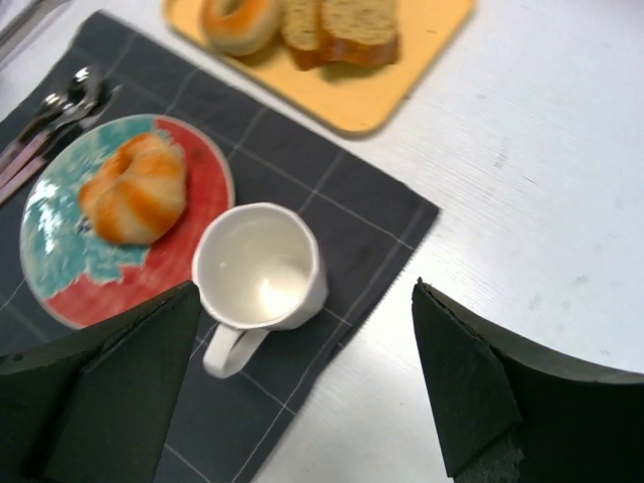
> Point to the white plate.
I don't see the white plate anywhere in the frame.
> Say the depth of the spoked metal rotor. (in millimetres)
I can't spot any spoked metal rotor.
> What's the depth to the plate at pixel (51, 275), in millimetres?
376mm
